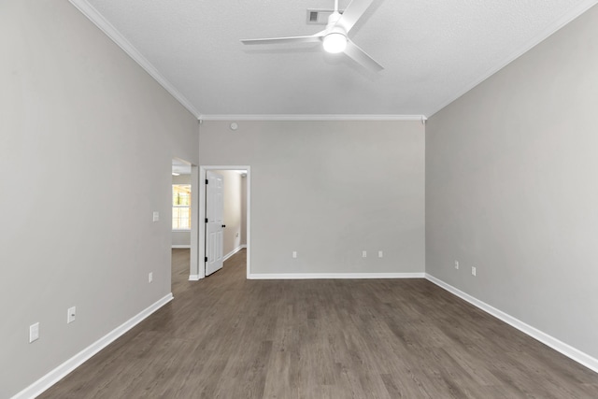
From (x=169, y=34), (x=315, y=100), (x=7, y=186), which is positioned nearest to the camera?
(x=7, y=186)

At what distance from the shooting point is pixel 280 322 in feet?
10.2

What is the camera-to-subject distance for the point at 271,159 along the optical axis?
16.7 ft

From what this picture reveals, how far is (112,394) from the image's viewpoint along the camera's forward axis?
1.92 metres

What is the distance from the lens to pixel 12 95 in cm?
173

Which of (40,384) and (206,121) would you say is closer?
(40,384)

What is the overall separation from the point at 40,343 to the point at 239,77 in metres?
3.17

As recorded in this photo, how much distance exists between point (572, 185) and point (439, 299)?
2.16 m

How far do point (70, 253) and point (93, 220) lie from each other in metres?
0.35

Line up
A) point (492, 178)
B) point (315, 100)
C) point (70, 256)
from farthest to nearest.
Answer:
point (315, 100) > point (492, 178) > point (70, 256)

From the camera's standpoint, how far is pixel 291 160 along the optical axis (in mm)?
5078

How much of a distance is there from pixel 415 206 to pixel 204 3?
4.42 m

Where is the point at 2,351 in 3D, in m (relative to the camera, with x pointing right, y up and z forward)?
(-1.77, -0.91, 1.66)

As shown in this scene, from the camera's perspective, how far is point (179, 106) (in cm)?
425

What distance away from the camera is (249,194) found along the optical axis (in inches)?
198

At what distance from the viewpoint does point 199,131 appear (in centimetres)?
506

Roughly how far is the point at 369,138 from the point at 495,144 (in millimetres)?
2129

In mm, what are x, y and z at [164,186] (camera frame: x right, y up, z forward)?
(-1803, 176, 3744)

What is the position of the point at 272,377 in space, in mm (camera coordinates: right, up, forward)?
(-202, -1356, 2115)

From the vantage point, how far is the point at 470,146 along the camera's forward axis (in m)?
3.79

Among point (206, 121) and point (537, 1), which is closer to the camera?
point (537, 1)

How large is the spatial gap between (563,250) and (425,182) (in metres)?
2.71
